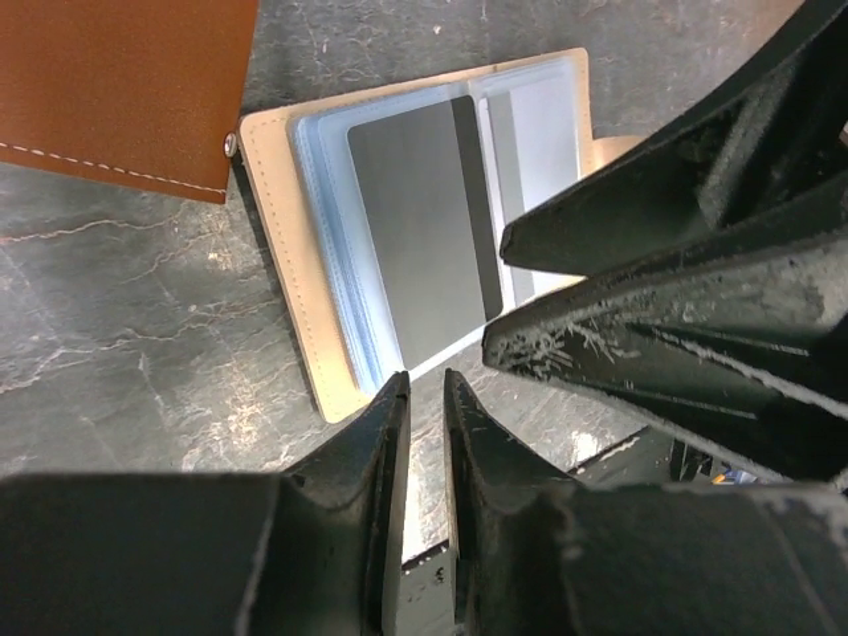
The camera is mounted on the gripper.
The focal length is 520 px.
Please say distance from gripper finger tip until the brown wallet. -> 10.5 centimeters
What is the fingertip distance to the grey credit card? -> 5.8 centimeters
